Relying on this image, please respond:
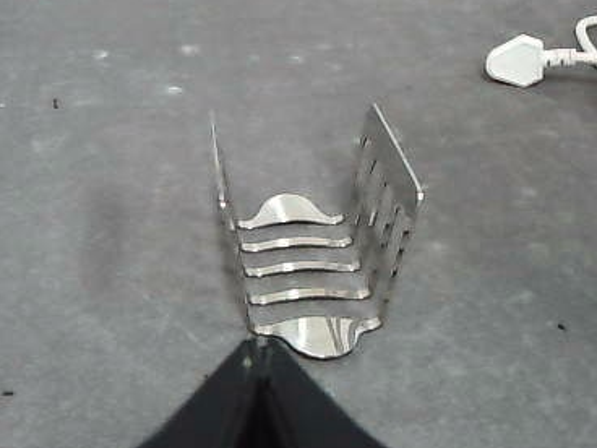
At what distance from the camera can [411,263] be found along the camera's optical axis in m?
0.342

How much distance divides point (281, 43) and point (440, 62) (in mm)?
120

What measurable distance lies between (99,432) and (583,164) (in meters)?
0.303

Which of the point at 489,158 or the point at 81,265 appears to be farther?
the point at 489,158

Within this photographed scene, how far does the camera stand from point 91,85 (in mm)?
489

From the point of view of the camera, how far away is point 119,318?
0.301 metres

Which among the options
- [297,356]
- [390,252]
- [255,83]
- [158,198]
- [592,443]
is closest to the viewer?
[592,443]

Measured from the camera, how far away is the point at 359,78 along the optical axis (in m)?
0.514

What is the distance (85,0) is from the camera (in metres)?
0.631

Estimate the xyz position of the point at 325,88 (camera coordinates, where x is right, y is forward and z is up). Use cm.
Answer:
(1.8, 49.9, 9.2)

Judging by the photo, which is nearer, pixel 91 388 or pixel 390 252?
pixel 91 388

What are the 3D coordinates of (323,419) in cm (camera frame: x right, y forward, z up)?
(0.3, 9.9, -2.6)

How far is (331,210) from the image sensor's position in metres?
0.376

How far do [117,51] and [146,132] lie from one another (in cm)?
13.4

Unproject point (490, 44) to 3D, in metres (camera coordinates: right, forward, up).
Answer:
(0.147, 0.575, 0.138)

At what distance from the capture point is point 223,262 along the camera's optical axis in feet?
1.101

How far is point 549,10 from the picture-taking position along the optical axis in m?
0.645

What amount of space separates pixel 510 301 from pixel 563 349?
3.2 cm

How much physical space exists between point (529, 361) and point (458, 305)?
0.125 ft

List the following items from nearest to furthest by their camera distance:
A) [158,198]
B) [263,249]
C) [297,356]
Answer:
[297,356]
[263,249]
[158,198]

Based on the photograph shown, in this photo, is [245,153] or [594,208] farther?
[245,153]

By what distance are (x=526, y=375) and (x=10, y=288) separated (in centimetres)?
21.4

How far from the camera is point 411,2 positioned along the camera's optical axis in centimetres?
65.2
